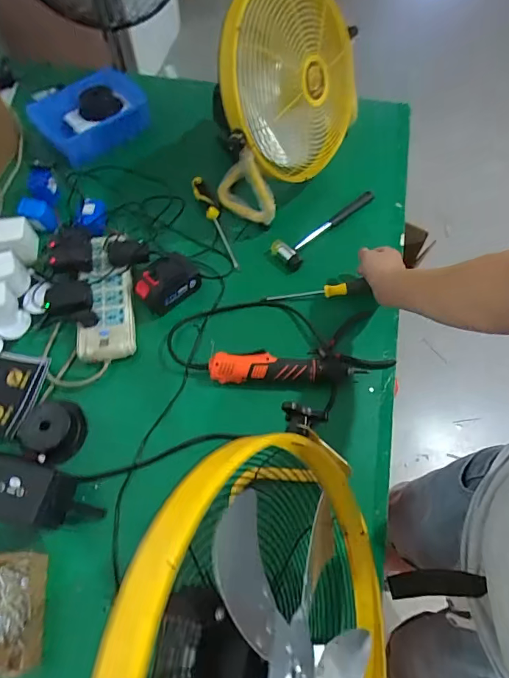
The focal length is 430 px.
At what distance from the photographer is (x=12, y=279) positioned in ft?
2.599

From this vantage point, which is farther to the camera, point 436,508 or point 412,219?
point 412,219

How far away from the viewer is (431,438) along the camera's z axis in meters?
1.402

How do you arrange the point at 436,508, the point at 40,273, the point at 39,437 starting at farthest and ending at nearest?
the point at 40,273, the point at 39,437, the point at 436,508

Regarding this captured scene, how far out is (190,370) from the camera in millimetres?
746

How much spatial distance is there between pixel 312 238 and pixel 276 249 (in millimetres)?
83

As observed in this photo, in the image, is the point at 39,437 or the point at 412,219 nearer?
the point at 39,437

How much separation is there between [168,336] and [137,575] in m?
0.533

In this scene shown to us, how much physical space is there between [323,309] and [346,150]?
0.355m

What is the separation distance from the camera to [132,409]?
2.393 ft

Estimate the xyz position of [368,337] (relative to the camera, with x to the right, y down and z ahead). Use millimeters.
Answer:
(205, -3, 773)

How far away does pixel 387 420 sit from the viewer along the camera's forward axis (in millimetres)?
725

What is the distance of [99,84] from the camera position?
1.082m

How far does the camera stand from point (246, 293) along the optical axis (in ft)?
2.715

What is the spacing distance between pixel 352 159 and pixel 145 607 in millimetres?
899

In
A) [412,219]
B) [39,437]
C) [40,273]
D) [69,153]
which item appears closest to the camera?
[39,437]

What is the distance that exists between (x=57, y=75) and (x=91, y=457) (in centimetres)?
120.2

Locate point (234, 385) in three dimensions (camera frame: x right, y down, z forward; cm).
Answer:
(-3.4, 7.9, 72.6)

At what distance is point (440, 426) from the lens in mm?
1419

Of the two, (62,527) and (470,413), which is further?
(470,413)

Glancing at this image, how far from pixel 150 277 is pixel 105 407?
0.241m

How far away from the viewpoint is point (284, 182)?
90.0 cm

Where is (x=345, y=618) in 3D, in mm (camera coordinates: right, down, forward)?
(115, 356, 545)
